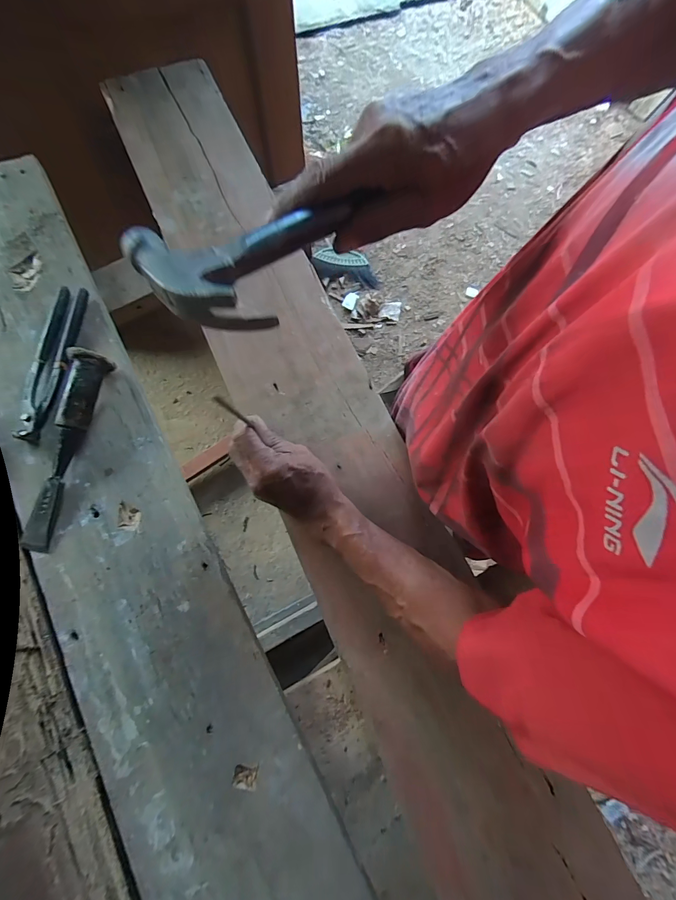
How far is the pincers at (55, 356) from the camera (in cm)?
46.5
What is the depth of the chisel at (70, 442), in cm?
42.1
